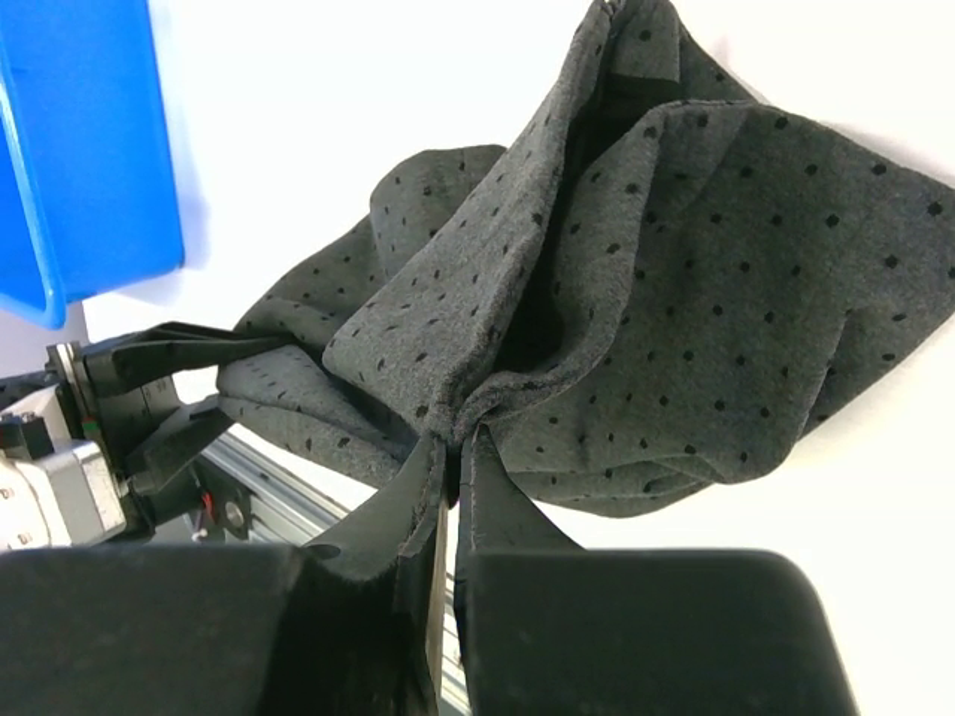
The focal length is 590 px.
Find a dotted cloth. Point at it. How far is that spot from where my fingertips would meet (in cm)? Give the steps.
Where the fingertips would meet: at (459, 438), depth ≈ 14.9 cm
Dotted cloth: at (651, 290), depth ≈ 25.1 cm
Ahead = object depth − fingertip depth = 25.1 − 14.9 = 10.2 cm
Right of the fingertips ≈ 7.8 cm
Down from the fingertips ≈ -5.0 cm
Straight-line distance = √(ahead² + right² + down²) = √(10.2² + 7.8² + (-5.0)²) = 13.8 cm
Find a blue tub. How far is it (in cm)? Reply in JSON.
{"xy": [87, 190], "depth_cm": 47.0}
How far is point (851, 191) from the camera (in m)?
0.213
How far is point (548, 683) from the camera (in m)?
0.029
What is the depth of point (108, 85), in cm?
46.9
